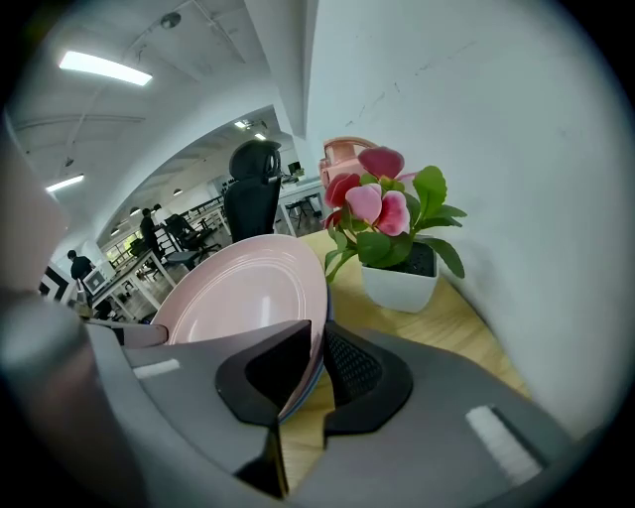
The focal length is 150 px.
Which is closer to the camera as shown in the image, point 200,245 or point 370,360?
point 370,360

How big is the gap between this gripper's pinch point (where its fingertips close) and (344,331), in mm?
31

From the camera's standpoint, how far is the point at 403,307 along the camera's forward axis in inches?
5.28

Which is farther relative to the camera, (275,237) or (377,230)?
(275,237)

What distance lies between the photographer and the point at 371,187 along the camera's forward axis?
9.3cm

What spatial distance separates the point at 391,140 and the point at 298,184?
1.255m

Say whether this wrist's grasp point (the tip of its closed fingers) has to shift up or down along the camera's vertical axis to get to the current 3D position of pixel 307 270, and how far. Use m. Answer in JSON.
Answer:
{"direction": "up", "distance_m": 0.029}

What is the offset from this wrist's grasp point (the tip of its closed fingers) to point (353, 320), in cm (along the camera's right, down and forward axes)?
(4.6, 3.2, 5.0)

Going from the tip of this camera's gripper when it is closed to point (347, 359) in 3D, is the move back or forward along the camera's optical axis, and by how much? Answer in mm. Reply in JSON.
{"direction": "back", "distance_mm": 36}

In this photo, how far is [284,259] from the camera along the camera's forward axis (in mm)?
169

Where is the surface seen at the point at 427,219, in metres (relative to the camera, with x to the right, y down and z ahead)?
(0.077, -0.019, 0.091)

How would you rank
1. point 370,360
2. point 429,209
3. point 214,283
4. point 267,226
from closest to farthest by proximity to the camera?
point 370,360 → point 429,209 → point 214,283 → point 267,226

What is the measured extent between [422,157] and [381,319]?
200mm

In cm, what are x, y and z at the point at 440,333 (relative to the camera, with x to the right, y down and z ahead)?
(12.0, 8.7, 11.0)

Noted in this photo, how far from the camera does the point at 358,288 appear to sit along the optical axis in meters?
0.193

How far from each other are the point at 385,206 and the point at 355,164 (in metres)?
0.114

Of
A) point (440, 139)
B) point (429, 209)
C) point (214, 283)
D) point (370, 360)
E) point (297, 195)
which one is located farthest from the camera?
point (297, 195)

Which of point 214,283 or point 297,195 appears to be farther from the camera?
point 297,195

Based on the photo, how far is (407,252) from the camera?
0.092m

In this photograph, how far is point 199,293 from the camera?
0.599 ft

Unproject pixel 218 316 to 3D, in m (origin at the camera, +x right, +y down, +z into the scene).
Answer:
(-0.129, 0.090, 0.160)

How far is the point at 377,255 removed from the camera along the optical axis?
0.099m

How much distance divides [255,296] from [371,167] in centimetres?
17.7

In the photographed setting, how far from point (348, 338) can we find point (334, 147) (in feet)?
0.723

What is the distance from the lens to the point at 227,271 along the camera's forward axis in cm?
19.8

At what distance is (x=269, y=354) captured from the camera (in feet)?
0.198

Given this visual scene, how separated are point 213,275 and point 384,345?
0.771 ft
